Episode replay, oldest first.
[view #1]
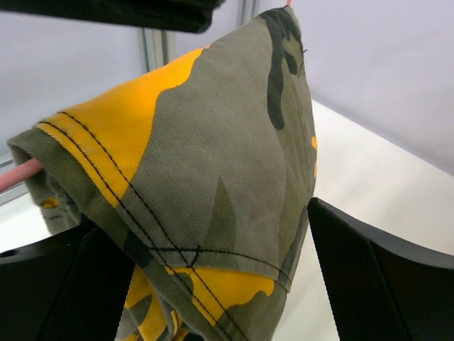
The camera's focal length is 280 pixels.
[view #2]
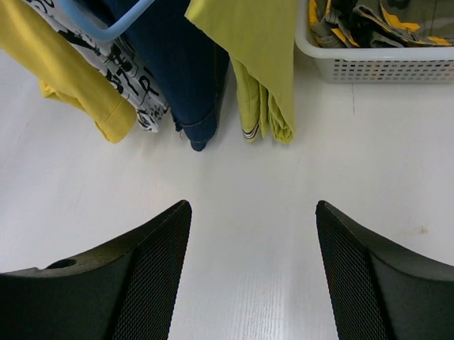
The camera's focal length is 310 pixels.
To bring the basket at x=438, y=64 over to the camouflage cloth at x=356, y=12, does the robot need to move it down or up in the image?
Up
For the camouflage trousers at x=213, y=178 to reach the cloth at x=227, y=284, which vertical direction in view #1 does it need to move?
Down
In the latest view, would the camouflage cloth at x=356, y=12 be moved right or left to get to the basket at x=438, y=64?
Right
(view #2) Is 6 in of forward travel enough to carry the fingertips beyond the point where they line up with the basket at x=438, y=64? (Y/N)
N
